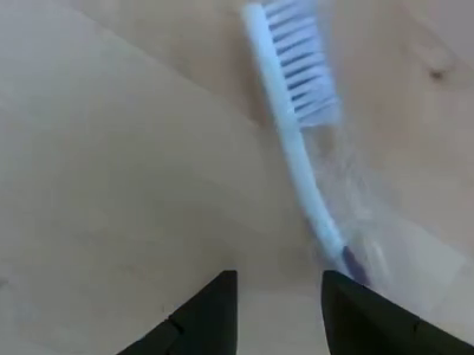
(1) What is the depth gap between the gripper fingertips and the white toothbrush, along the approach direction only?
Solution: The white toothbrush is 1.1 cm ahead.
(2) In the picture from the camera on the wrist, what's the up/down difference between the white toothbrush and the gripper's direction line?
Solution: Nudge it 6.9 cm up.
